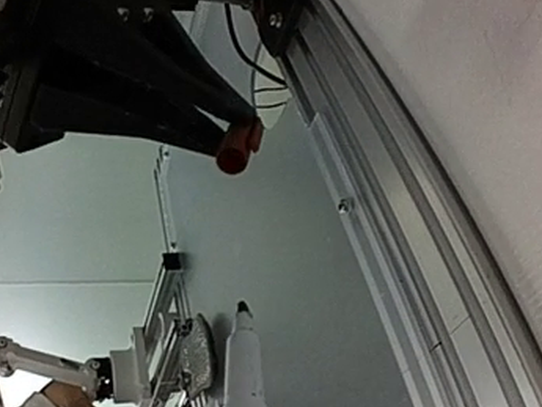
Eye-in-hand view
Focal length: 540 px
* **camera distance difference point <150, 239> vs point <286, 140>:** 112.8 cm
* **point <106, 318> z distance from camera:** 189.4 cm
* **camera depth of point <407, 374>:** 30.7 cm
